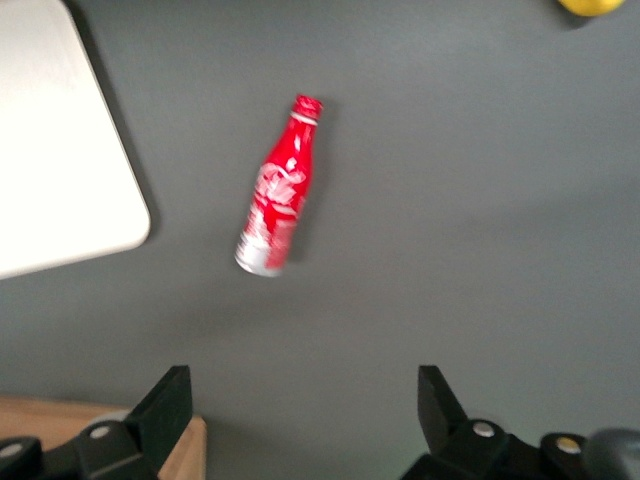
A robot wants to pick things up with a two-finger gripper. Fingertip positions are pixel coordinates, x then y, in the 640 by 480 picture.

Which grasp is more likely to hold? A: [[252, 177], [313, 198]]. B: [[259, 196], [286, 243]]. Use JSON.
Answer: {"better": "A", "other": "too_narrow"}

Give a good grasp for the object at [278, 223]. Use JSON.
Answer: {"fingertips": [[251, 175], [315, 196]]}

